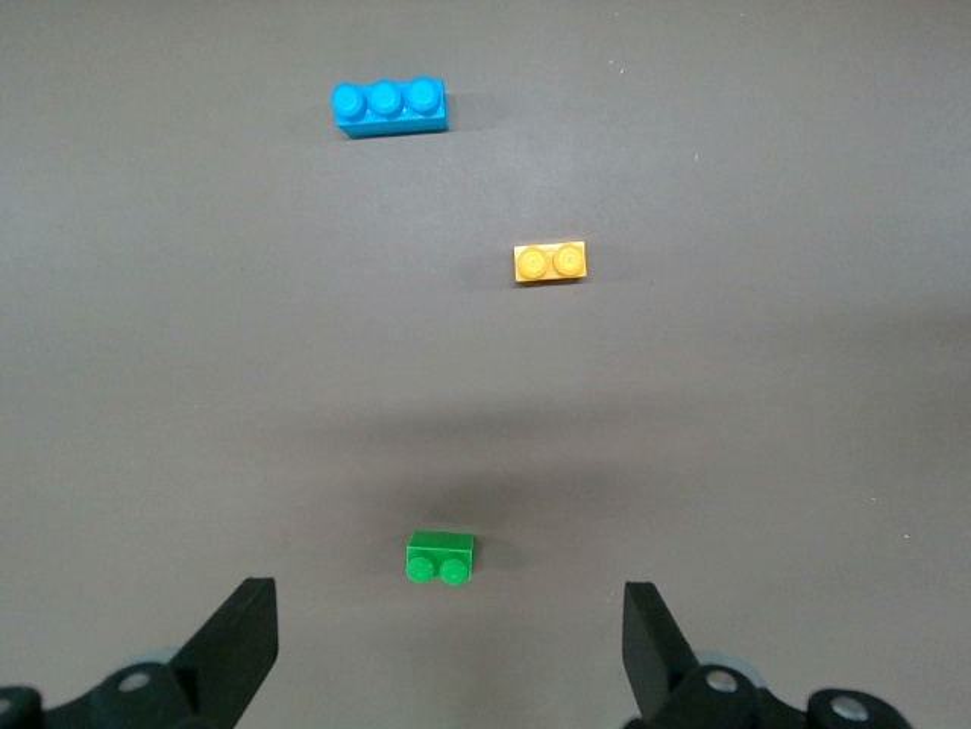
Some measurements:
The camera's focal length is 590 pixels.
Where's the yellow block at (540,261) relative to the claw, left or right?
right
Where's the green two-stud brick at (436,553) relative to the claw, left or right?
left
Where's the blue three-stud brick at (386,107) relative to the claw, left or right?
left
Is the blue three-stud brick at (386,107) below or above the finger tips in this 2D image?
above
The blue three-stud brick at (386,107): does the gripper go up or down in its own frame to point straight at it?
up
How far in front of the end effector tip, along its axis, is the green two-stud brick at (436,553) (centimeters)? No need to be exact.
40 cm
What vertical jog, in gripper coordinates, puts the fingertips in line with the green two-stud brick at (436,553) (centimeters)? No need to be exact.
down by 15 cm
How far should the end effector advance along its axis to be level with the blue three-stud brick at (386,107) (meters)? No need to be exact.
0.35 m
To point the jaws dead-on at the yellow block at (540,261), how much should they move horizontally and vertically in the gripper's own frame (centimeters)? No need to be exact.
right by 5 cm and up by 13 cm
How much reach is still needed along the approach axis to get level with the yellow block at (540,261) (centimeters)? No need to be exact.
36 cm
